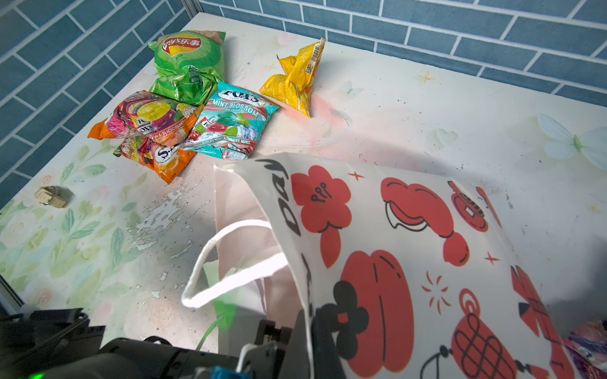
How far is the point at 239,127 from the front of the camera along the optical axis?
1.208ft

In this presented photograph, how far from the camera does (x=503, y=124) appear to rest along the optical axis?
35.9cm

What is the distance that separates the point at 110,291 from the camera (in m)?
0.33

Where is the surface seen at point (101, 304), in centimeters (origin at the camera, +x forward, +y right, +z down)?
(32.6, -31.7, 15.1)

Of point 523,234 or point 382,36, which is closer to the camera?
point 523,234

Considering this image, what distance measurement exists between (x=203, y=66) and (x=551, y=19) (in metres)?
0.58

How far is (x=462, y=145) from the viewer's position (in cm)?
35.3

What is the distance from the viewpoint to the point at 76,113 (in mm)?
509

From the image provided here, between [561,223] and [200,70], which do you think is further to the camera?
[200,70]

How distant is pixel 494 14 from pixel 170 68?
22.64 inches

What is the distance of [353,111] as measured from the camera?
406 mm

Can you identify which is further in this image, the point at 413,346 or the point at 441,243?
the point at 441,243

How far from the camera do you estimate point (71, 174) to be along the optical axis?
43.7 cm

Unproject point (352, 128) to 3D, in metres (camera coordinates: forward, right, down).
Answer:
(0.392, 0.081, -0.121)

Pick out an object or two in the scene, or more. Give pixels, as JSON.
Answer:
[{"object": "cord handle", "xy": [236, 281]}]

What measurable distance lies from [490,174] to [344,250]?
331 mm

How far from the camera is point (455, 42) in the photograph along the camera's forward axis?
1.297 ft

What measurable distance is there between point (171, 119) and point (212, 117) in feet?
0.21
